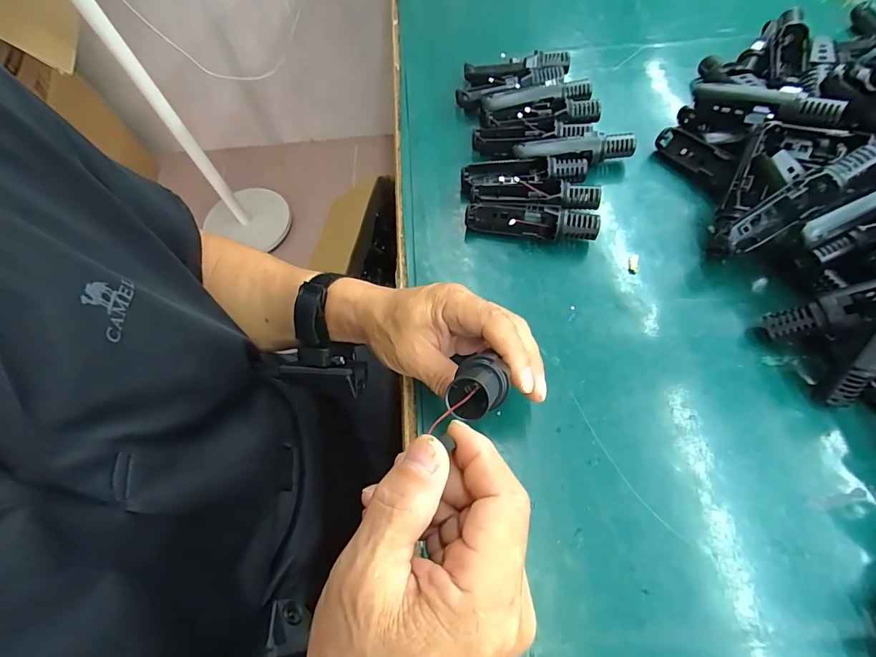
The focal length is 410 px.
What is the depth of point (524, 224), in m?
0.375
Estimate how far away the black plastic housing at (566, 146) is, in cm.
42.3
